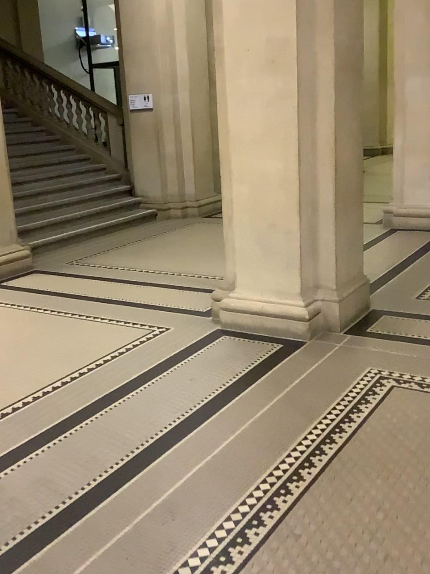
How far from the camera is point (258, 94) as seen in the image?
14.8 ft

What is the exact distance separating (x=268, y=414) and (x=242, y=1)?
2.65 m

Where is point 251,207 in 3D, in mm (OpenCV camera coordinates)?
(258, -553, 4766)

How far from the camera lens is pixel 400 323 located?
488 centimetres

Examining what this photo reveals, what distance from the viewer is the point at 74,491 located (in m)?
2.99

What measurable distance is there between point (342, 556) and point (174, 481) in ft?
2.72

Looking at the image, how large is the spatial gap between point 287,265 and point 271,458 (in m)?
1.85

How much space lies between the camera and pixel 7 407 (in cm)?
385

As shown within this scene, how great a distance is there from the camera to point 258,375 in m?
4.14

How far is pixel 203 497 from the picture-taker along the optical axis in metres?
2.92

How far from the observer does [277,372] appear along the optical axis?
4.19 metres

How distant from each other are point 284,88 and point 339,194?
82 cm

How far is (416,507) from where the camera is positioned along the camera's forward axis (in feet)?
9.16

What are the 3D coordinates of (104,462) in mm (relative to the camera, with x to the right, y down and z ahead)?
(-523, 824, 3226)

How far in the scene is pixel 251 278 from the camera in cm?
495

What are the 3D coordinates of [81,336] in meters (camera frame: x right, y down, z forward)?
(-0.97, 0.36, 4.94)
